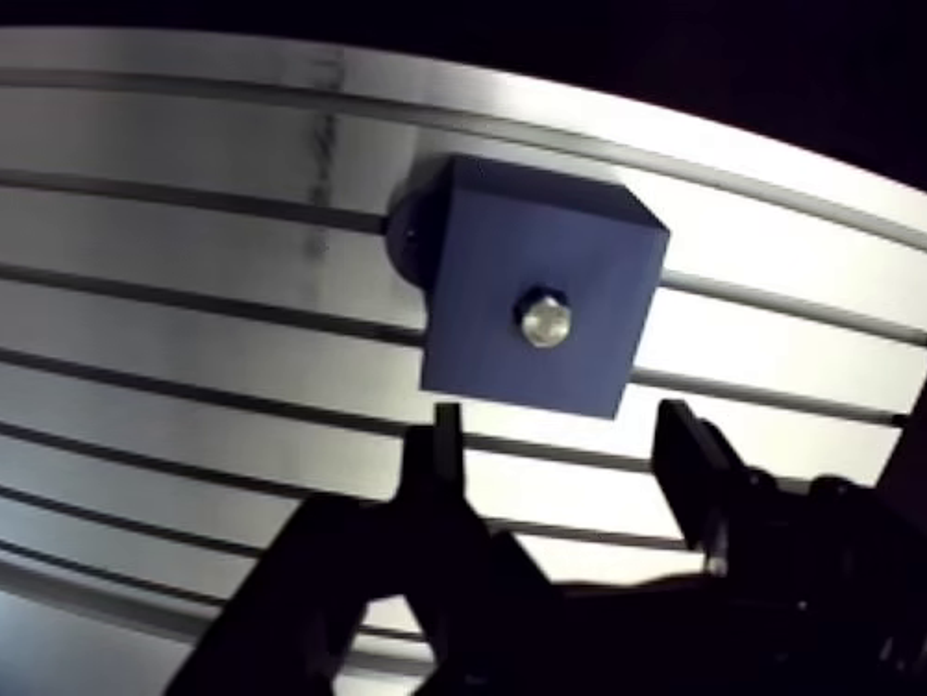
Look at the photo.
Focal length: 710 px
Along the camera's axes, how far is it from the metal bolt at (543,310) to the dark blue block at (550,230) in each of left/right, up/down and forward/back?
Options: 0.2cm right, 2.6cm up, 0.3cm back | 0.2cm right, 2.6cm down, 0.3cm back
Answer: 0.2cm right, 2.6cm up, 0.3cm back
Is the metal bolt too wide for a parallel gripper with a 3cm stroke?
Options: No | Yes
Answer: No
